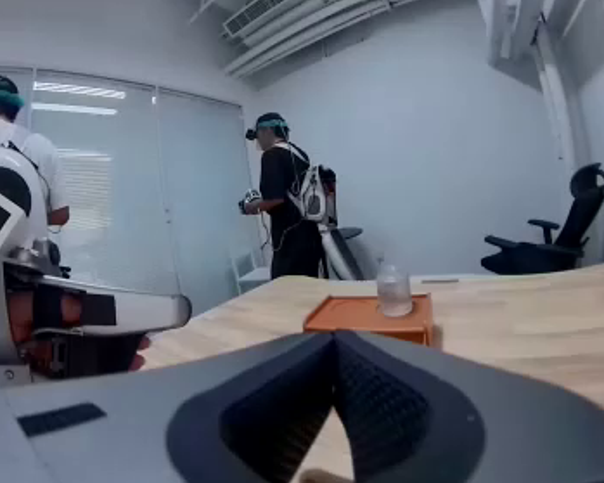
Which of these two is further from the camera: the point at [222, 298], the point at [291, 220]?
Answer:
point at [222, 298]
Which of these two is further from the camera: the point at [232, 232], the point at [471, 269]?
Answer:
point at [232, 232]
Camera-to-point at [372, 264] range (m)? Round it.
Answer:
2.6
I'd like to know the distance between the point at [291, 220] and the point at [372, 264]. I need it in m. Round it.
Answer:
1.4
